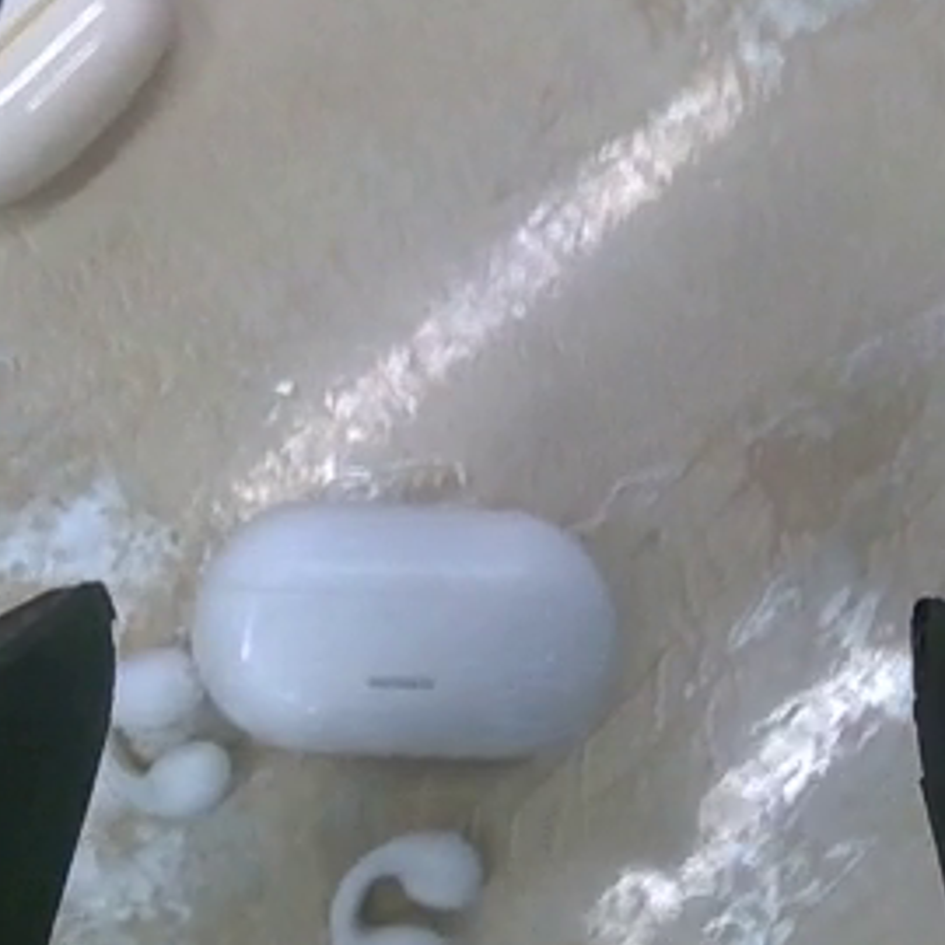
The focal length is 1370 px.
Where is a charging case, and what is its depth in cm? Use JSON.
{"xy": [362, 628], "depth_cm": 21.0}
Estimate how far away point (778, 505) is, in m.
0.244
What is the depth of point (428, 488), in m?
0.238
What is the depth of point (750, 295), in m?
0.249
